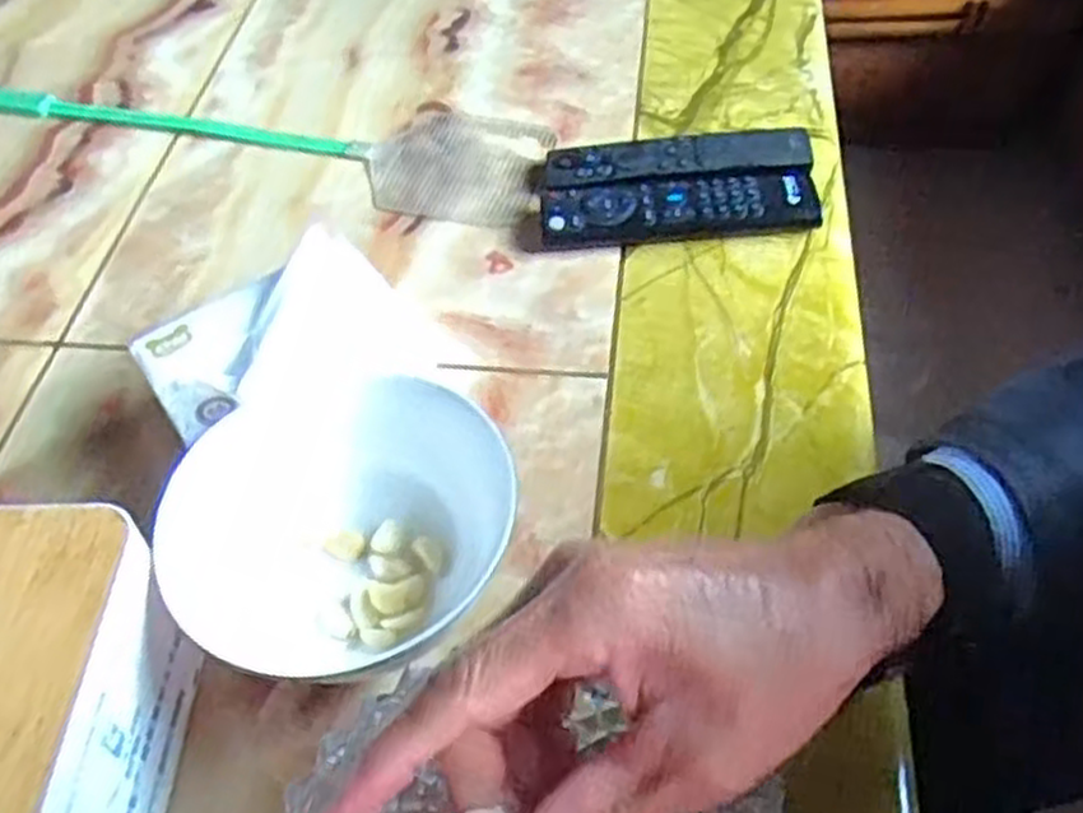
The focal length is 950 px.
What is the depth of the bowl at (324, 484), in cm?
40.9
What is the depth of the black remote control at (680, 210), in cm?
56.0
